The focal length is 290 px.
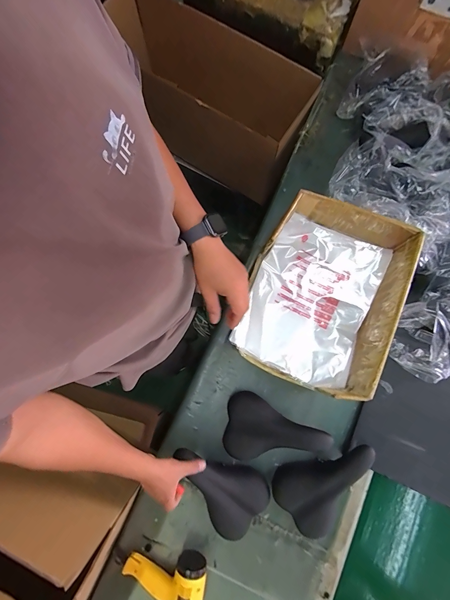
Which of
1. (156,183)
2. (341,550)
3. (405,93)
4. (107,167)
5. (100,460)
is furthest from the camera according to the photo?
(405,93)

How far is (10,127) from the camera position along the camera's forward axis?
17.0 centimetres

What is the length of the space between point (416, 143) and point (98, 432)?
1072 millimetres

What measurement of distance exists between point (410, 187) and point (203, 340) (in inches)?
41.84

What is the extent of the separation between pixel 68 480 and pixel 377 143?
1.124 metres

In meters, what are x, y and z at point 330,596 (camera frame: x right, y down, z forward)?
(0.256, 0.717, 0.690)

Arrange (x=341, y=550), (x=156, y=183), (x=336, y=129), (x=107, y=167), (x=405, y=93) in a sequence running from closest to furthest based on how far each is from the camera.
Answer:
(x=107, y=167) < (x=156, y=183) < (x=341, y=550) < (x=405, y=93) < (x=336, y=129)

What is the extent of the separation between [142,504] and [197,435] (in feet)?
0.733

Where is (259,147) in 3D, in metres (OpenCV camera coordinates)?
(0.114, -0.501, 0.936)

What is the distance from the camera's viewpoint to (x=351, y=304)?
29.17 inches

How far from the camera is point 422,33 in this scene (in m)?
0.839

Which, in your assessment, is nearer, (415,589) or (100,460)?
(100,460)

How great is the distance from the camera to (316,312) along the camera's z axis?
757mm

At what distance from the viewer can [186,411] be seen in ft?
2.555

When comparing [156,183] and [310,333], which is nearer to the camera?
[156,183]

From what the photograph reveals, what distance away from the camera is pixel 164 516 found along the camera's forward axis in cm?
73.2

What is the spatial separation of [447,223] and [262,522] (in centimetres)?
90.1

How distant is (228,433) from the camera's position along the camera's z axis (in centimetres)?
72.9

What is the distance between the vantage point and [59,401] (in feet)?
1.469

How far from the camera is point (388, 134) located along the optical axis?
2.620ft

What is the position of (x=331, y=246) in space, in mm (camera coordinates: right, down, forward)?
(287, -143, 768)

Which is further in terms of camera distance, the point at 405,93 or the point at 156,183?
the point at 405,93

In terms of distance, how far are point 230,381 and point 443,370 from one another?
21.50 inches
